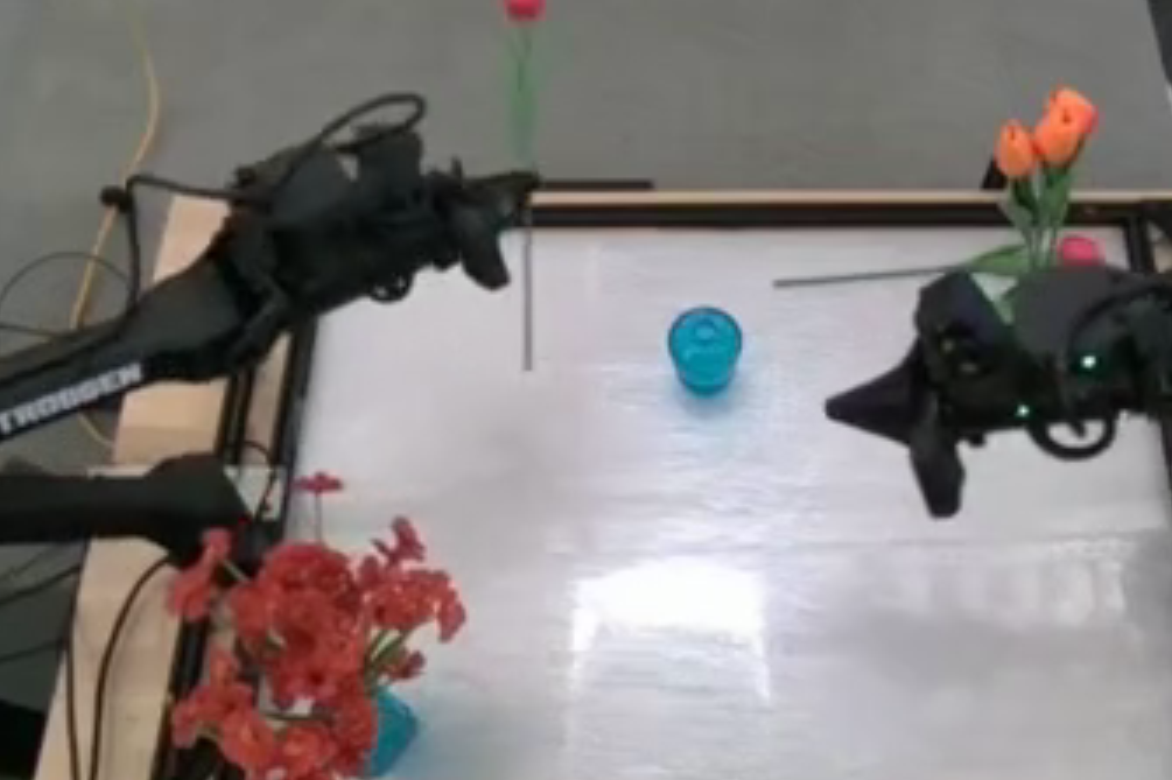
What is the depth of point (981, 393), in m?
0.699
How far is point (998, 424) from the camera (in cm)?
70.8
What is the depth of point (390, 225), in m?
0.804
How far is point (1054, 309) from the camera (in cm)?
61.7
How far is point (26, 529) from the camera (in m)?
0.787
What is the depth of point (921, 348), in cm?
75.0
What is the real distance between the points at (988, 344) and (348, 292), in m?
0.447
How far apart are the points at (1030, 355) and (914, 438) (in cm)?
9.5
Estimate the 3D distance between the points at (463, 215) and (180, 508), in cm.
35.0
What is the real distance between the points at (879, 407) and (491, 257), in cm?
28.8
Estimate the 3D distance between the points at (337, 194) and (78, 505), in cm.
32.4
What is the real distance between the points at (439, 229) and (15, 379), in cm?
28.8
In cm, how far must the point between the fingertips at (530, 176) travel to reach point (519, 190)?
2.0
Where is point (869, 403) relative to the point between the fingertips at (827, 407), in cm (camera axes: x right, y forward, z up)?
2.4, -3.4, 0.3
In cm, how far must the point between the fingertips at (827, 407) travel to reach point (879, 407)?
4.9
